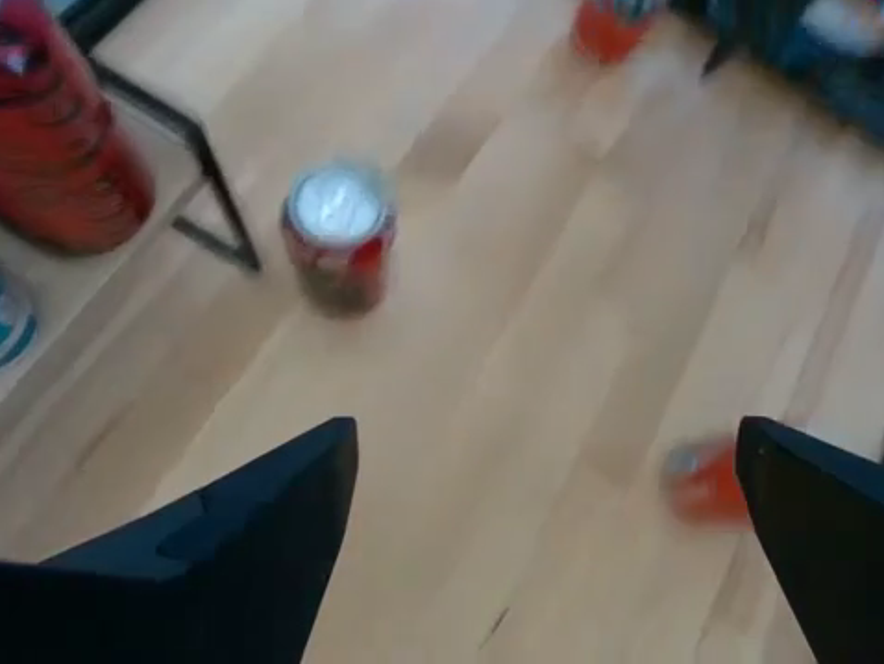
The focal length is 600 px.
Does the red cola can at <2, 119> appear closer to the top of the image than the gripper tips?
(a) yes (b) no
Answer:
(a) yes
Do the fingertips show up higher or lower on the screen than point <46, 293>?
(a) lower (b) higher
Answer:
(a) lower
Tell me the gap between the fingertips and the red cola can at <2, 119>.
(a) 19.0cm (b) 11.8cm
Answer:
(a) 19.0cm
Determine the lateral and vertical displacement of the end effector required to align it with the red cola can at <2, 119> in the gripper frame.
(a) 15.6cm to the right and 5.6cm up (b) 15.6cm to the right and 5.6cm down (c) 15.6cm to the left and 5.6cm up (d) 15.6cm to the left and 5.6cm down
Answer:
(c) 15.6cm to the left and 5.6cm up
